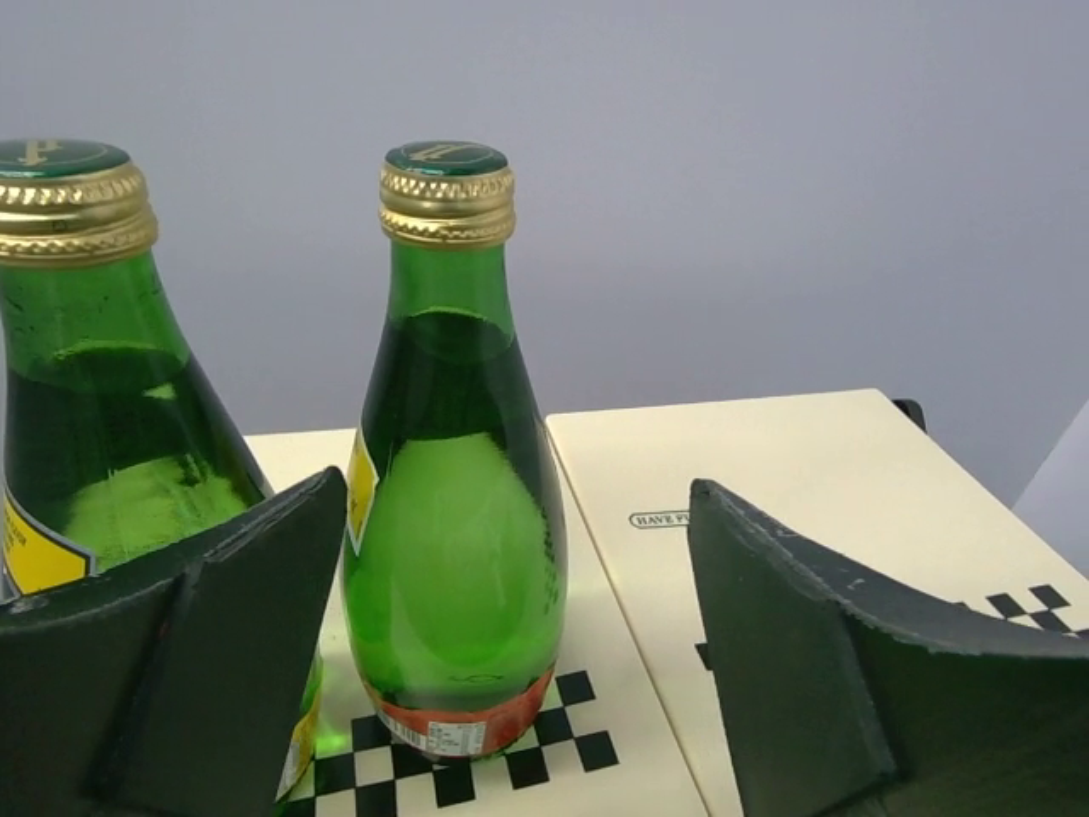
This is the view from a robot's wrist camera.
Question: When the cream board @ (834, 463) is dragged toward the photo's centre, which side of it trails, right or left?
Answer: right

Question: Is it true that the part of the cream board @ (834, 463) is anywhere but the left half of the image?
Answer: yes

